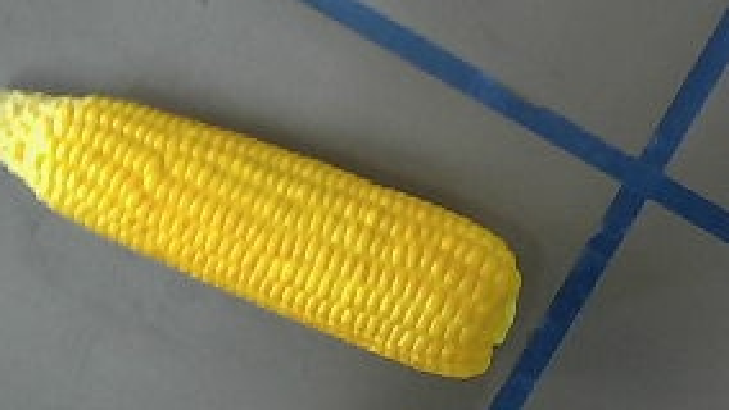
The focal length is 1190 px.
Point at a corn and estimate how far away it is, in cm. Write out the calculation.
Pixel: (365, 262)
Endpoints: (207, 280), (262, 142)
Apparent size = sqrt((262 - 207)^2 + (280 - 142)^2) = 149 px
True size: about 4.5 cm
Distance = focal length * true size / apparent size = 1190 * 4.5 / 149 = 35.9 cm
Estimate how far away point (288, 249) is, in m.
0.354
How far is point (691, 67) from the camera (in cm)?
40.2
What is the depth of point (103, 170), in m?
0.354
